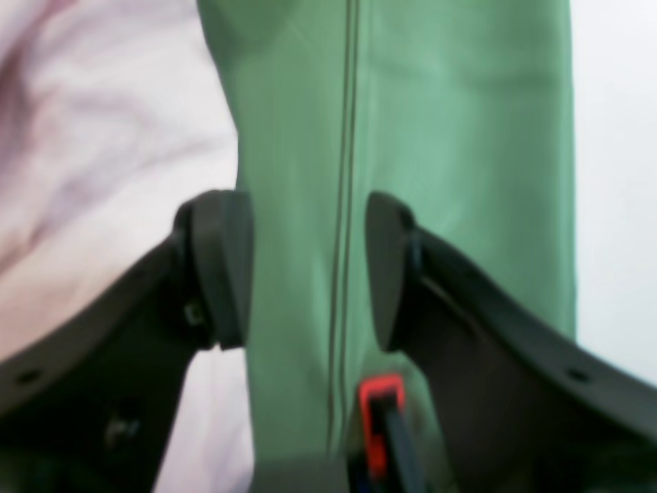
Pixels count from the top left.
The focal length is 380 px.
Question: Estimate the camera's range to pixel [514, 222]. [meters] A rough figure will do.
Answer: Around 0.28 meters

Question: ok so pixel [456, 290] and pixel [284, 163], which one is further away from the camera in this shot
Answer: Pixel [284, 163]

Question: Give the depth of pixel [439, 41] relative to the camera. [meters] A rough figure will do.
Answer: Around 0.27 meters

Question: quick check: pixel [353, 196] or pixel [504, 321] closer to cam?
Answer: Pixel [504, 321]

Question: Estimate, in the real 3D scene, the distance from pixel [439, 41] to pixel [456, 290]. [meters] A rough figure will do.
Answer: Around 0.26 meters

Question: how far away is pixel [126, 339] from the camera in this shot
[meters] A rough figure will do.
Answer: Around 0.07 meters

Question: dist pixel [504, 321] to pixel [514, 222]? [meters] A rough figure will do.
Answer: Around 0.23 meters

